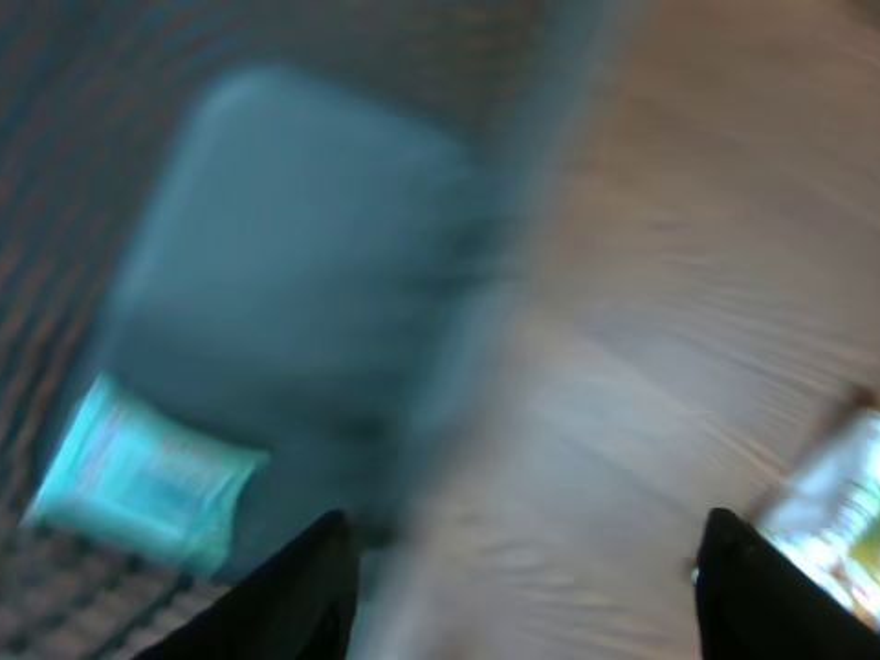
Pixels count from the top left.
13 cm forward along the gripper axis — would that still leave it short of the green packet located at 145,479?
yes

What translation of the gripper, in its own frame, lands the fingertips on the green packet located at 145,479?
left: 10.3 in; down: 8.0 in; forward: 10.1 in

